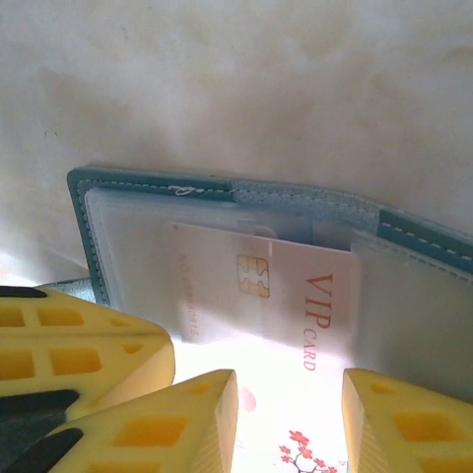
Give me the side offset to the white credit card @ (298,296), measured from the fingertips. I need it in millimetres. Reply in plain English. The lateral shift required before the jaws line up with the white credit card @ (298,296) is 2 millimeters to the right.
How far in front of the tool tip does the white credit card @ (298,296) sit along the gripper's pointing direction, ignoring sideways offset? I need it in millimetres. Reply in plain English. Depth-wise, along the approach, the white credit card @ (298,296) lies in front of the fingers by 13 millimeters.
